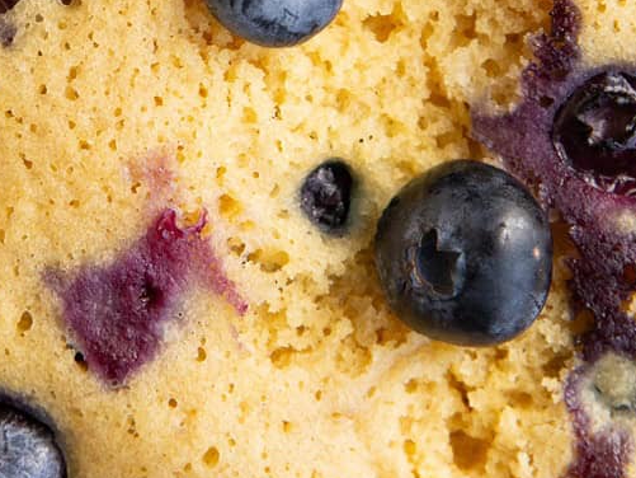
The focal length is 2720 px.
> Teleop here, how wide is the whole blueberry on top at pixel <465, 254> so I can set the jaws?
0.6 in
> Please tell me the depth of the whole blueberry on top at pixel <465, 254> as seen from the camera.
9.6 in
